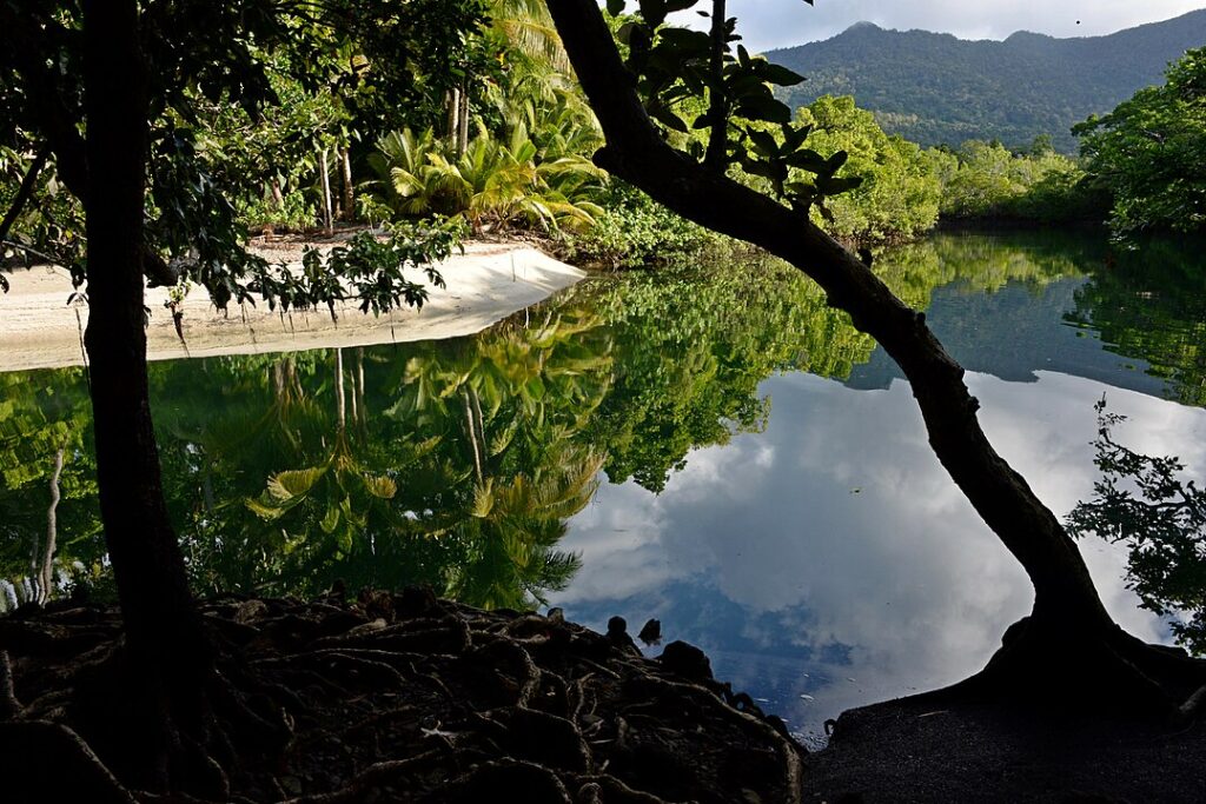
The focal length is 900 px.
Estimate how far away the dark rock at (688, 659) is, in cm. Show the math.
Edges: (658, 656), (713, 677)
Real size: about 27.8 cm
Size in pixels = sqrt((713 - 658)^2 + (677 - 656)^2) = 59 px
Distance from the camera = focal length * real size / size in pixels = 900 * 27.8 / 59 = 424.1 cm
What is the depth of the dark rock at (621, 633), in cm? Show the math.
Edges: (614, 616), (632, 654)
Real size: about 21.2 cm
Size in pixels = sqrt((632 - 614)^2 + (654 - 616)^2) = 42 px
Distance from the camera = focal length * real size / size in pixels = 900 * 21.2 / 42 = 454.3 cm
